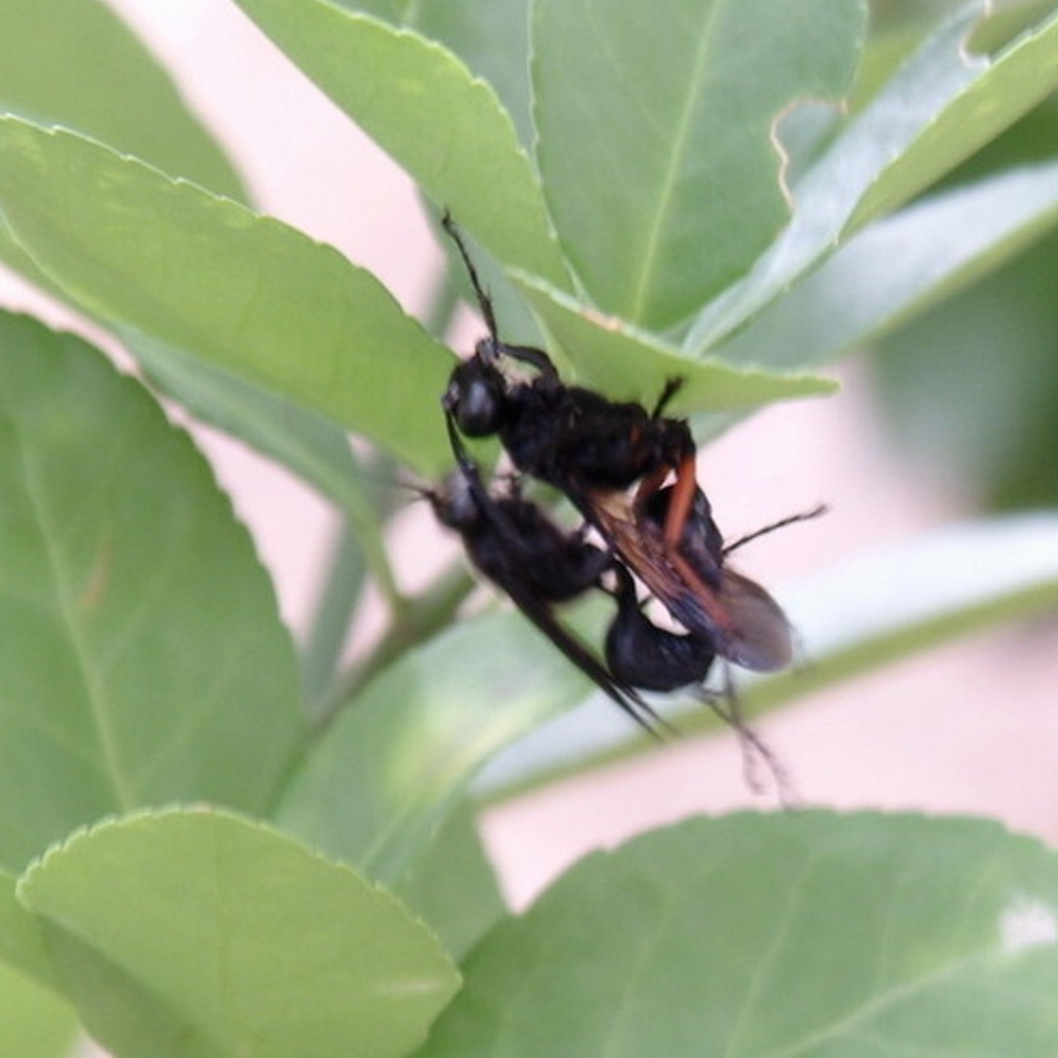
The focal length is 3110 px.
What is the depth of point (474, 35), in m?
0.150
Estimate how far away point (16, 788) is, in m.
0.149
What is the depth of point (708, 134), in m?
0.145
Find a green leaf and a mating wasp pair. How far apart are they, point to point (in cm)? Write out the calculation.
Green leaf: at (914, 609), depth ≈ 18.5 cm
Mating wasp pair: at (609, 504), depth ≈ 16.1 cm
Gap across the image ≈ 2.0 cm
Depth gap = 18.5 - 16.1 = 2.4 cm
Total distance = √(gap across the image² + depth gap²) = √(2.0² + 2.4²) = 3.1 cm
